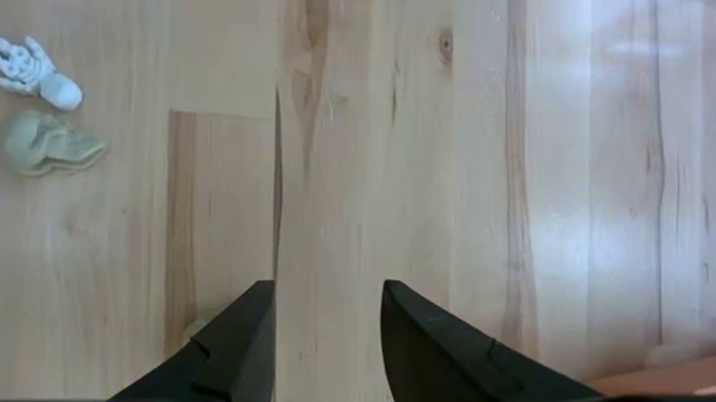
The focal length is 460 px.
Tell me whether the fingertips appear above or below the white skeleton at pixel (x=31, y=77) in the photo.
below
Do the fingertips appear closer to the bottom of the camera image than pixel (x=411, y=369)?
no
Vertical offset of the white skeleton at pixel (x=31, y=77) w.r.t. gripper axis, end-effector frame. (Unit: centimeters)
4.9 up
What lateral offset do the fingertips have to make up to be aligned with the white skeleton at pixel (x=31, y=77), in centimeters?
10.2 left
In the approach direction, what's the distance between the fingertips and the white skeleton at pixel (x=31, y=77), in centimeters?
7.1
